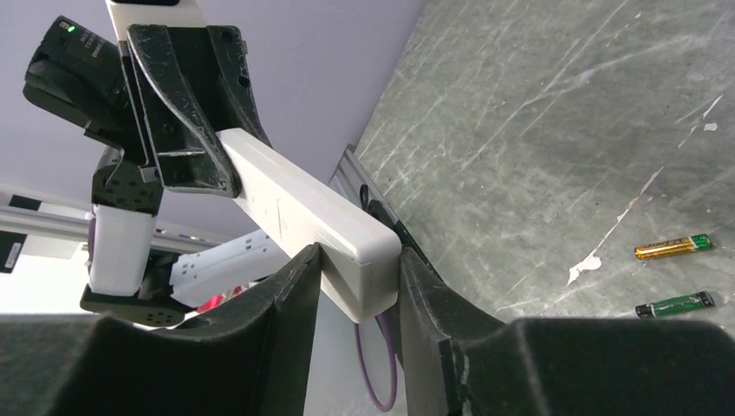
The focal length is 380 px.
For the fingertips to be even with the gold battery at column 695, row 243, the arm must advance 2.3 in.
Distance from the claw tips to the green battery at column 685, row 303 is estimated at 9.2 in.
In this image, the gold battery at column 695, row 243 sits on the gripper's right.
